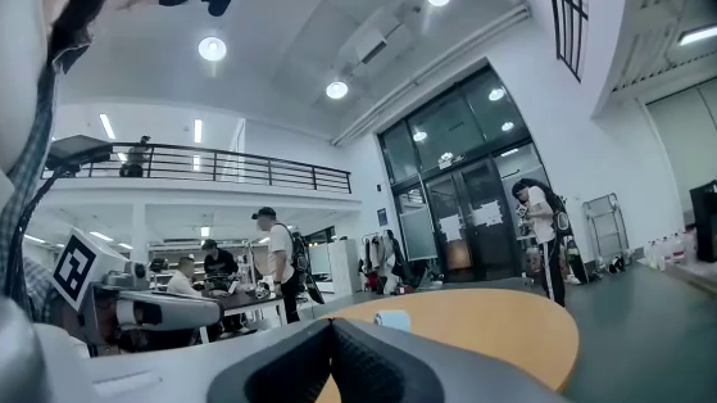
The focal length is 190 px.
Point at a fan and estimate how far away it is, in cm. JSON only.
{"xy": [391, 320], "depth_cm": 27.3}
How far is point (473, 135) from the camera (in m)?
2.814
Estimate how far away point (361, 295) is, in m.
3.646
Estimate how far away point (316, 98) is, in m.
3.921
